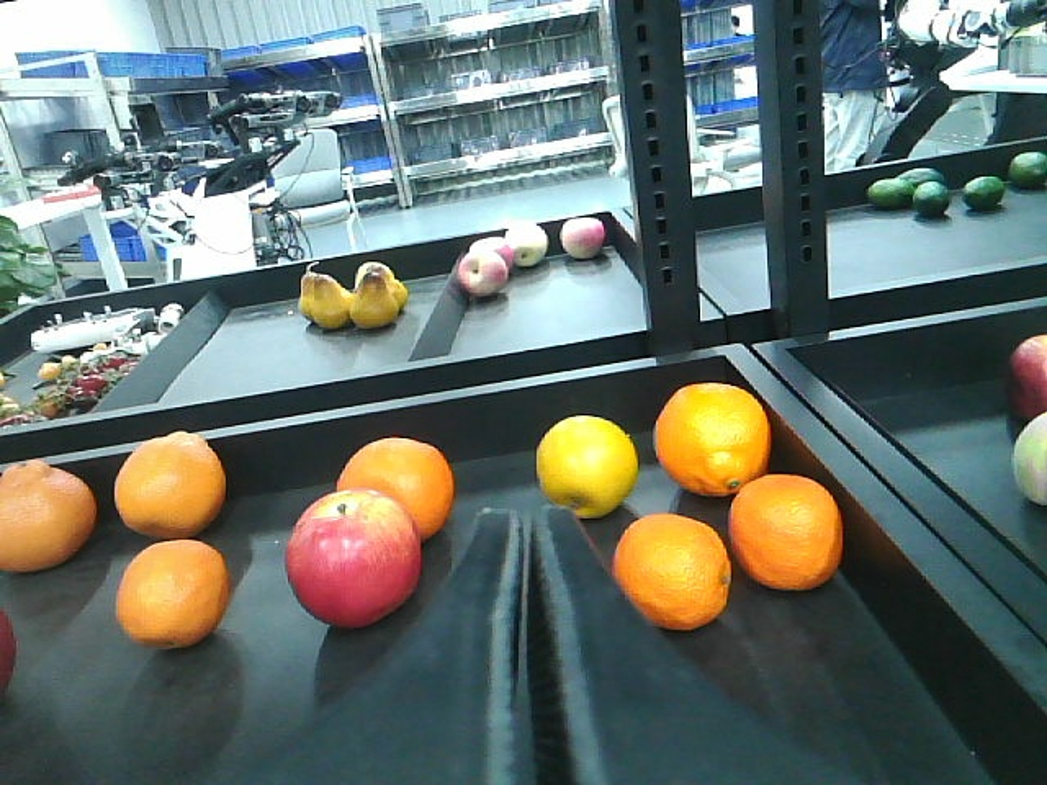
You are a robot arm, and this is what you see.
Seen from the camera, which direction should I sweep my arm to get from the lemon over to the brighter red apple: right or left?
left

Of the lemon or the brighter red apple, which would a left-moving sweep hit last?
the brighter red apple

